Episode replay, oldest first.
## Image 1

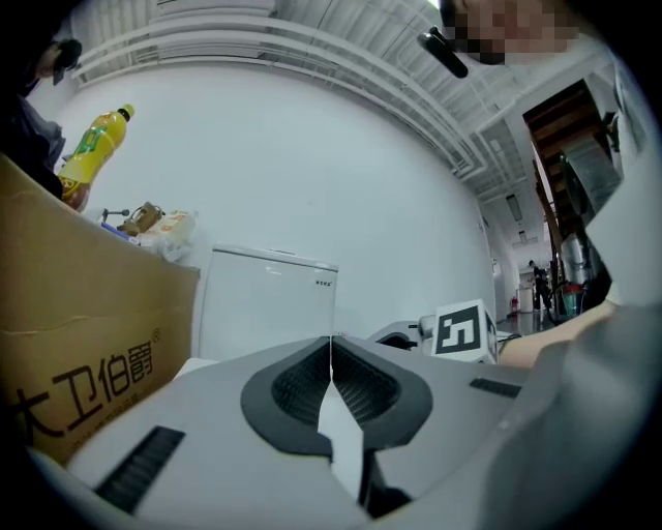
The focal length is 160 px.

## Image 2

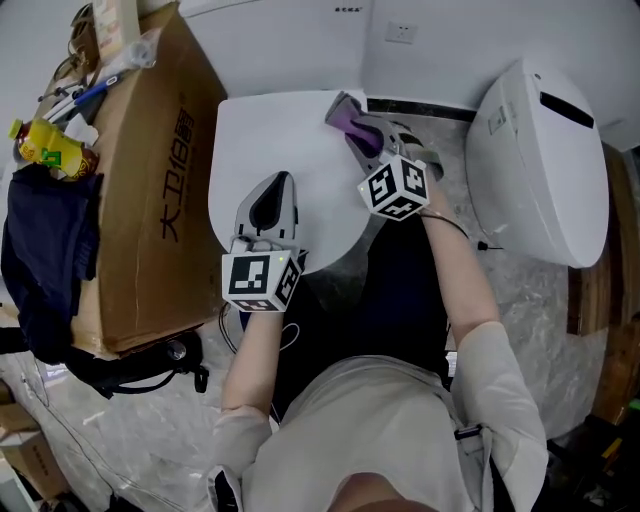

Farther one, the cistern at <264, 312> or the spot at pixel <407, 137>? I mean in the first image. the spot at pixel <407, 137>
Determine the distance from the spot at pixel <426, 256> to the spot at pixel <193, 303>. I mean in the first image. 1.343 metres
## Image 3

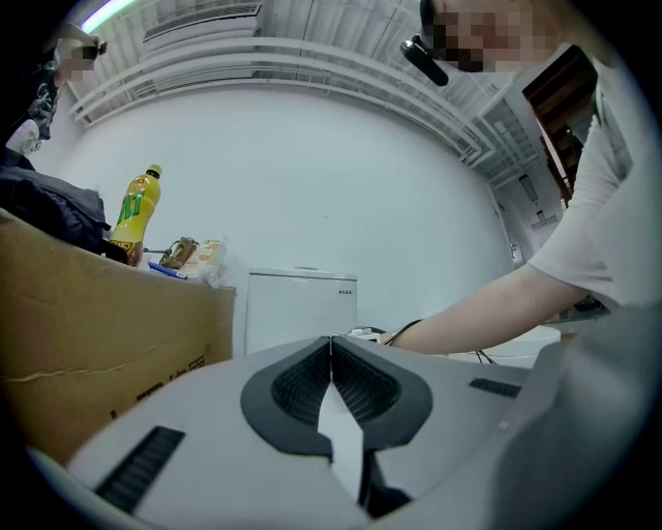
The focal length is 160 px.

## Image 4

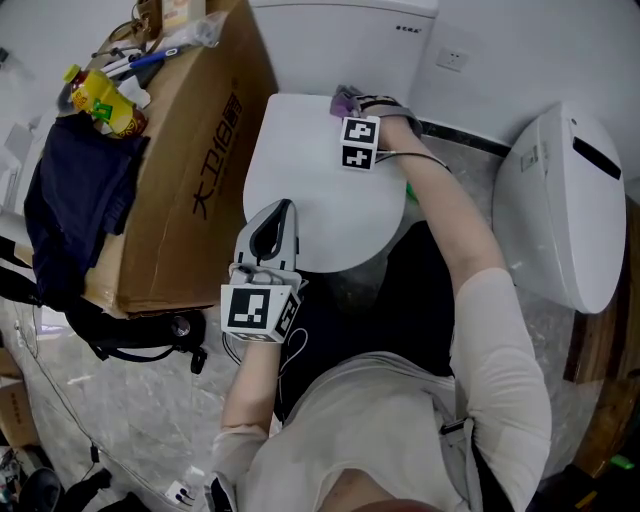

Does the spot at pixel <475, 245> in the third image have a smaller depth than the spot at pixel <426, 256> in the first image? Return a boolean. false
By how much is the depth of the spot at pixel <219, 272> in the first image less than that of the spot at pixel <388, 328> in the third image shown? 0.434 metres
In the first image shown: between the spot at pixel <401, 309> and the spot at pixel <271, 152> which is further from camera the spot at pixel <401, 309>
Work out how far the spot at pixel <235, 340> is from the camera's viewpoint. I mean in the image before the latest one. 0.559 metres
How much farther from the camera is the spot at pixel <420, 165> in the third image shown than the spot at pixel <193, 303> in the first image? 0.756 metres
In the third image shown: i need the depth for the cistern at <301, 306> 0.459 metres
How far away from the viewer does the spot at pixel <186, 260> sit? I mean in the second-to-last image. 0.422 metres
